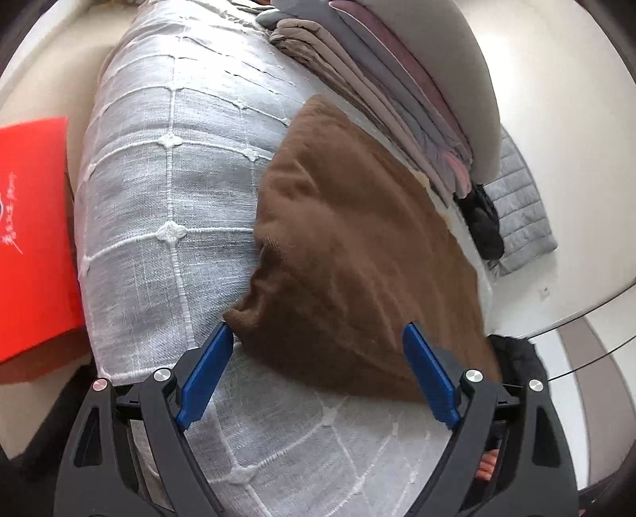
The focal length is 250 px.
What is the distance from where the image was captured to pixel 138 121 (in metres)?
0.129

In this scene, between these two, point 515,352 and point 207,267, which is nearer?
point 207,267

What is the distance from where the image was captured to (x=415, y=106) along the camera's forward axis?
0.543 m

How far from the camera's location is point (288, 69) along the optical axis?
1.233ft

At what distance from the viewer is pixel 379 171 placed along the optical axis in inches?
10.69

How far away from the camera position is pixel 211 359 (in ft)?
0.293

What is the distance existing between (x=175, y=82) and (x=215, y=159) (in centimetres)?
10.5

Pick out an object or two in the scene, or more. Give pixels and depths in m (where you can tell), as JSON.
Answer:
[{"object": "red box", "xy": [31, 239]}, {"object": "grey quilted bed", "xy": [166, 191], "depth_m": 0.134}, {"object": "grey quilted jacket", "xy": [521, 215], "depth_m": 1.395}, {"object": "black garment", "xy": [485, 223], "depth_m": 1.094}, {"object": "folded brown garment", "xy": [358, 247], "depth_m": 0.193}]

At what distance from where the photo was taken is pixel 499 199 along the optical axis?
1.480m

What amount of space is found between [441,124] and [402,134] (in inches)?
5.12

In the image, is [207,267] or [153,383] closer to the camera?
[153,383]

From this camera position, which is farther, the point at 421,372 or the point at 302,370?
the point at 302,370

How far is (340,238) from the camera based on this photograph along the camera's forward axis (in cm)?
17.5

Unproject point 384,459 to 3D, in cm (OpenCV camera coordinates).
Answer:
(6.4, 18.5, 16.6)

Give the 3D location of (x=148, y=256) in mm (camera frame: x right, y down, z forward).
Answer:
(-95, -3, 115)

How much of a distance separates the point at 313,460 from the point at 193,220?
0.583 feet

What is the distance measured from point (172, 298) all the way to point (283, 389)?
87 millimetres

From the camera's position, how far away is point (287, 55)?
1.399ft
